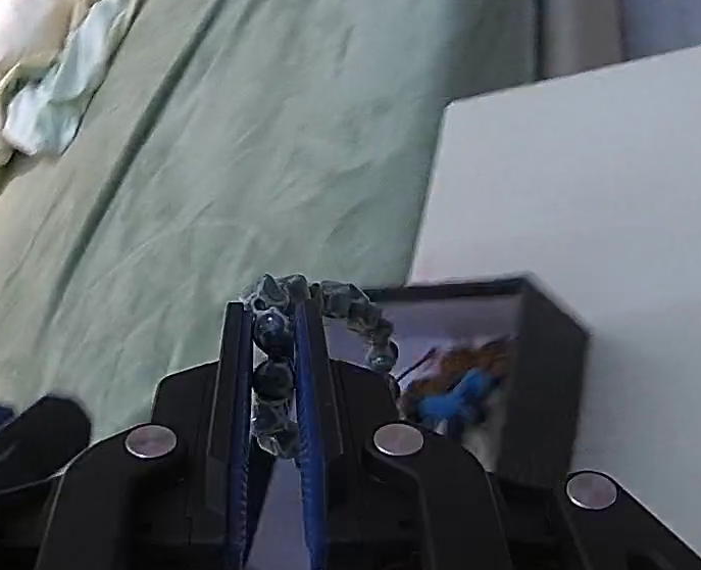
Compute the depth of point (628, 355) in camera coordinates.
Around 21.6 cm.
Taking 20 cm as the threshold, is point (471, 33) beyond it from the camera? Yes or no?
yes
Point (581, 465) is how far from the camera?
It's roughly 21.3 cm from the lens.
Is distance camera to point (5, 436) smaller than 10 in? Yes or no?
yes
